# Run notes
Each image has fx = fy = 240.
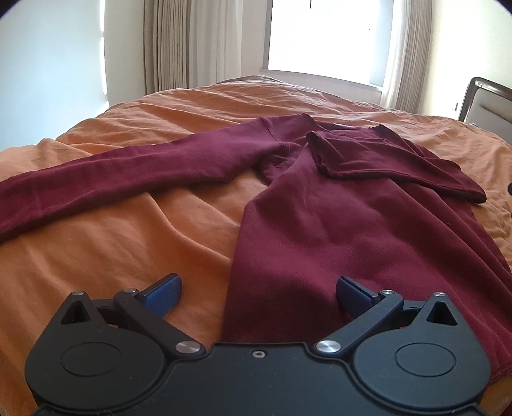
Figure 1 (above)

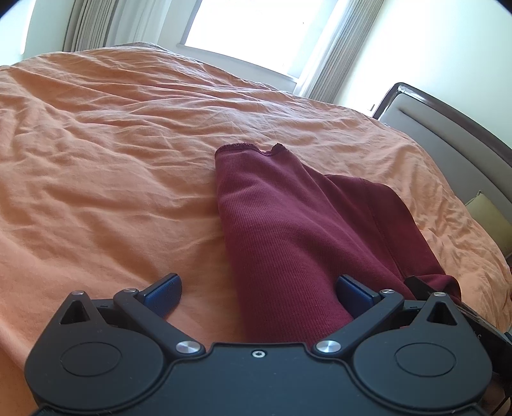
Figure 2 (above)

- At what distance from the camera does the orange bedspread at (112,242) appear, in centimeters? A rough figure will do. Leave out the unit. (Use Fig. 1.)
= 15
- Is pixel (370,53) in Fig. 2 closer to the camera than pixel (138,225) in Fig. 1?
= no
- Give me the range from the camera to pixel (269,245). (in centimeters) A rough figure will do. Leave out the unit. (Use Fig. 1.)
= 18
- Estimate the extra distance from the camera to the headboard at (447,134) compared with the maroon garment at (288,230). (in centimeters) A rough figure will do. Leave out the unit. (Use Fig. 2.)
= 97
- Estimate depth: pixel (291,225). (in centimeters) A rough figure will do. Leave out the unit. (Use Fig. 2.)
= 15
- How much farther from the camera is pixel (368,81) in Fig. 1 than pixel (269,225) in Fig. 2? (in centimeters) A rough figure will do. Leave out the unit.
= 233
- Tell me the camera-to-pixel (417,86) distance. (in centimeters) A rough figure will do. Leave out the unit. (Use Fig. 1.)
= 207
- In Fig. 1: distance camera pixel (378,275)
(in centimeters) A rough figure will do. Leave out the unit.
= 18
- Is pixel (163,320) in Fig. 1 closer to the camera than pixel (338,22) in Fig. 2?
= yes
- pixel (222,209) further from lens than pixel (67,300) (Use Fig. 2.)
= yes
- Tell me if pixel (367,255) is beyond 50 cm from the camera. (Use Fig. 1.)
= no
